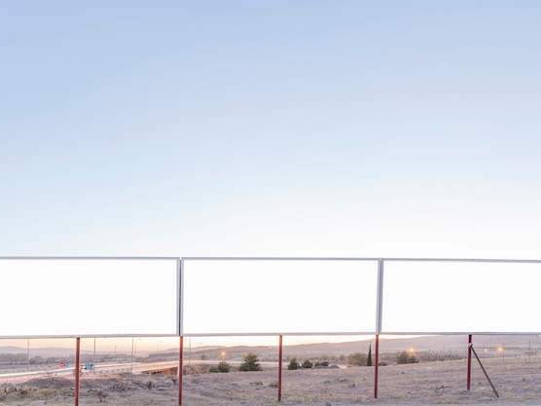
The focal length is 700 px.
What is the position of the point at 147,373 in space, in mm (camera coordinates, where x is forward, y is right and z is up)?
(21910, -3880, -5369)

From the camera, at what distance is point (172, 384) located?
18.7 m

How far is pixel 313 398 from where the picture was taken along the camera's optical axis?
13670 mm

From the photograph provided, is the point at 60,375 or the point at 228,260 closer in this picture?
the point at 228,260

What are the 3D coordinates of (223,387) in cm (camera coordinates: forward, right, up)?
(1937, -131, -515)

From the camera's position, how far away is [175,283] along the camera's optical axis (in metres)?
12.6

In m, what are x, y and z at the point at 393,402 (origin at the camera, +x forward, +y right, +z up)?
(13.31, 2.35, -3.81)

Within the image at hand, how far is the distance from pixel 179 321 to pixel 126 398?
4.05 m

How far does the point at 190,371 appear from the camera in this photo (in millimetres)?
26556

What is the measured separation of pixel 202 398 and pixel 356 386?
4931 mm

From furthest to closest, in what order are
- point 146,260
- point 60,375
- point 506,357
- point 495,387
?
point 506,357
point 60,375
point 495,387
point 146,260

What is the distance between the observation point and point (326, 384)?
19855 mm

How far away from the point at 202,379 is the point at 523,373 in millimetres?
9484

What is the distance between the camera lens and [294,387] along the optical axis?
19.3 meters

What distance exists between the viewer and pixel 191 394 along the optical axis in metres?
17.6

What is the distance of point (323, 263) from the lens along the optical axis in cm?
1293

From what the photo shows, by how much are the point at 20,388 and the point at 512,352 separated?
2863 cm

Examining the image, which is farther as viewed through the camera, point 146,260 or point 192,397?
point 192,397

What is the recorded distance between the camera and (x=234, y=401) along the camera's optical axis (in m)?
14.2

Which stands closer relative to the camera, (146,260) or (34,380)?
(146,260)

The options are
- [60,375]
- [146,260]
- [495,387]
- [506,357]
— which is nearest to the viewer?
[146,260]

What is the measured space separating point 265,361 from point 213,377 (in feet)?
40.5

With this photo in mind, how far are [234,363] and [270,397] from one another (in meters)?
14.8
